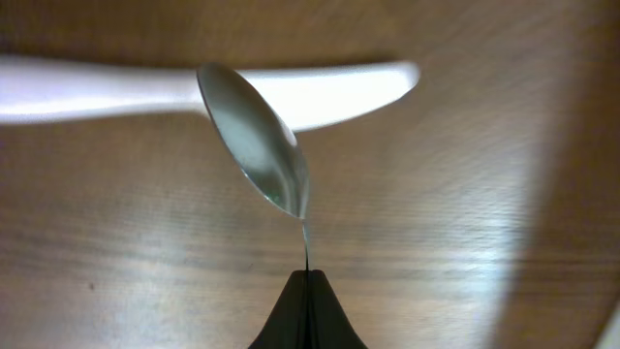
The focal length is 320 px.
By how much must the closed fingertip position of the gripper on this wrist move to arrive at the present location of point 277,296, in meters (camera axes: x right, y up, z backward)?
(-0.017, -0.032, -0.075)

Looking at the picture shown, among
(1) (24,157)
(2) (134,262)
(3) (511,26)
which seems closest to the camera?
(3) (511,26)

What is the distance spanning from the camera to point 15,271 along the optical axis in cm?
16.4

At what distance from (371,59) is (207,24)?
0.064m

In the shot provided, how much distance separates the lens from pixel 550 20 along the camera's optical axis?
0.385 ft

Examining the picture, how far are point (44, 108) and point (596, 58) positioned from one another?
224 millimetres

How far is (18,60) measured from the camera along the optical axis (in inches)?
4.84

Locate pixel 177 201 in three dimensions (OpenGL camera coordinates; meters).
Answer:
(-0.063, -0.012, -0.147)

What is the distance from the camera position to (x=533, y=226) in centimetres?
15.3

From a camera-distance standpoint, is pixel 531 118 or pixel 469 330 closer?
pixel 531 118

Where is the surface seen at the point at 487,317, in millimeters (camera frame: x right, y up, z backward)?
(100, -80, -176)

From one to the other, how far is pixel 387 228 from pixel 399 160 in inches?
1.39

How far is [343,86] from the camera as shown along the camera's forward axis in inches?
4.98

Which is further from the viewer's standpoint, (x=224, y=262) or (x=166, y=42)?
(x=224, y=262)

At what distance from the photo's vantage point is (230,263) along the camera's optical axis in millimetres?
162

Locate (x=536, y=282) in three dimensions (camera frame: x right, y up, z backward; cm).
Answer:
(12.0, -5.7, -16.6)

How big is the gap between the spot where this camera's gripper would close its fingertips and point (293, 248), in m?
0.063

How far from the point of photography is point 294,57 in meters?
0.123

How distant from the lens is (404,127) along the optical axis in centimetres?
13.4

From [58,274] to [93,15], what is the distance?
133 millimetres

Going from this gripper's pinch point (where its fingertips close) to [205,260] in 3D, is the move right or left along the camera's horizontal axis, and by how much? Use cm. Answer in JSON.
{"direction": "left", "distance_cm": 5.3}

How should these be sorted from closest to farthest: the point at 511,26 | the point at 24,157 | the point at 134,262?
1. the point at 511,26
2. the point at 24,157
3. the point at 134,262

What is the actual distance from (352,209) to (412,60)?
2.74 inches

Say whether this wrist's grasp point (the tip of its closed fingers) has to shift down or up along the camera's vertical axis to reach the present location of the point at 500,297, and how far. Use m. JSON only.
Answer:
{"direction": "down", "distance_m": 0.033}

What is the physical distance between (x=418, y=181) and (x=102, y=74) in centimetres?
14.1

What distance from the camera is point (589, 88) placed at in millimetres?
127

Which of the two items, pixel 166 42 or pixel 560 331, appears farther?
pixel 560 331
